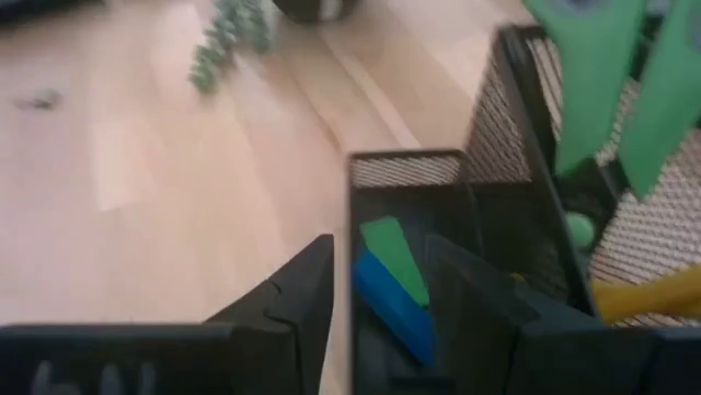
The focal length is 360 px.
### Is the small blue block less than 6.2 centimeters from the gripper's fingertips?
yes

